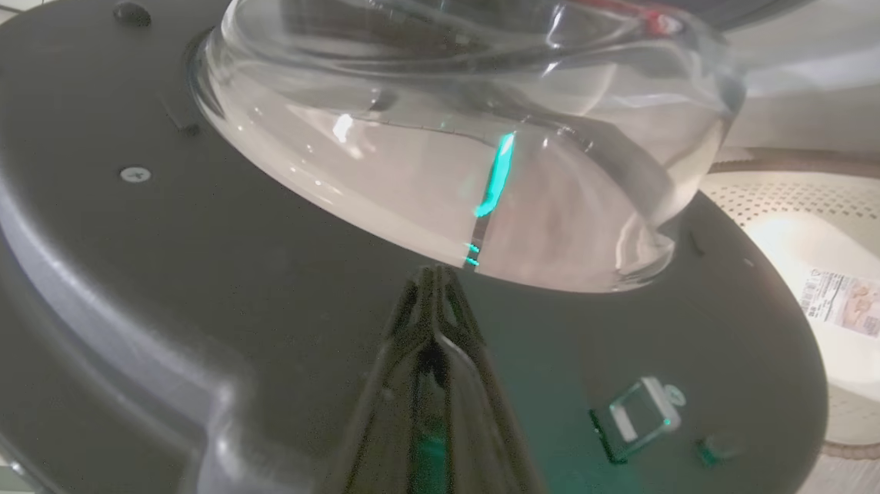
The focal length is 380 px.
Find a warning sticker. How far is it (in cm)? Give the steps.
Location: (846, 300)
Opposite edges: (839, 325), (853, 277)
Size in the image = √((853 − 839)² + (325 − 277)²) = 50 px
Real size ≈ 5.7 cm
Distance from the camera = focal length × real size / size in the image = 380 × 5.7 / 50 = 43.3 cm
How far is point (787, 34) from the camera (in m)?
0.239
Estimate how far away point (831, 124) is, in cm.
30.7
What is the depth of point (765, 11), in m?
0.228
